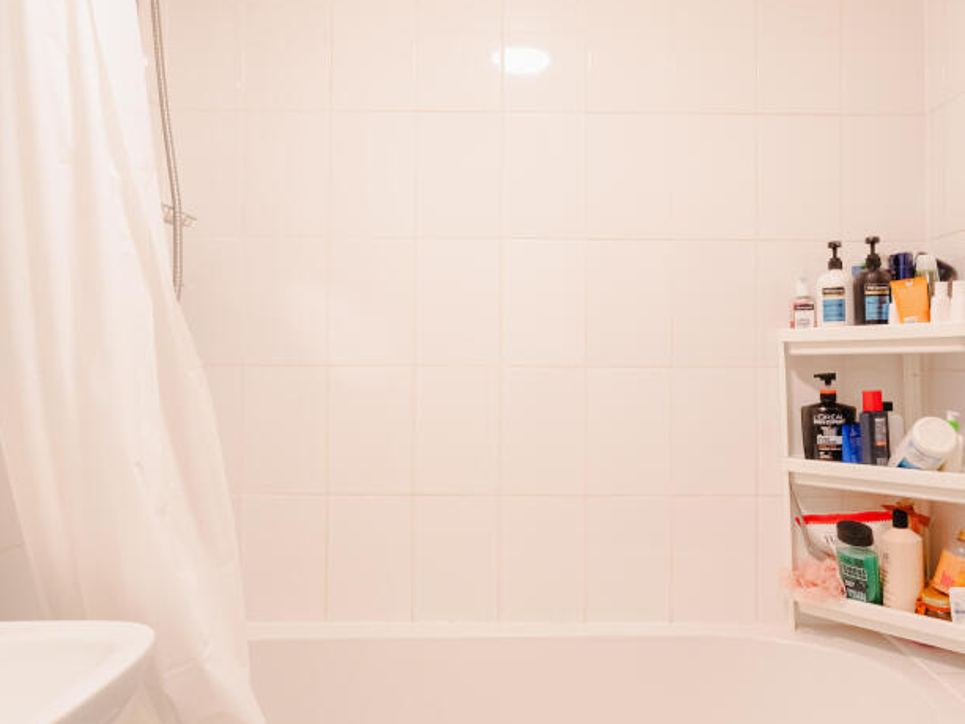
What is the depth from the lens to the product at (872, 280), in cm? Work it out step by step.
Opposite edges: (870, 235), (873, 325)
Physical span across the view ≈ 19.8 cm
Apparent span = √((873 - 870)² + (325 - 235)²) = 90 px
Focal length ≈ 720 px
Depth = focal length × physical span / apparent span = 720 × 19.8 / 90 = 158.4 cm
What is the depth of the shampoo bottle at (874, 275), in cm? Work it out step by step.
Opposite edges: (870, 236), (873, 325)
Physical span across the view ≈ 19.7 cm
Apparent span = √((873 - 870)² + (325 - 236)²) = 89 px
Depth = focal length × physical span / apparent span = 720 × 19.7 / 89 = 159.4 cm
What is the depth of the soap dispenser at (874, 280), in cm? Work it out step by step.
Opposite edges: (872, 235), (872, 325)
Physical span across the view ≈ 19.9 cm
Apparent span = 325 - 235 = 90 px
Depth = focal length × physical span / apparent span = 720 × 19.9 / 90 = 159.2 cm
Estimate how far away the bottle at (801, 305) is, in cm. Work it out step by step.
Opposite edges: (802, 280), (802, 330)
Physical span across the view ≈ 11.5 cm
Apparent span = 330 - 280 = 50 px
Depth = focal length × physical span / apparent span = 720 × 11.5 / 50 = 165.6 cm
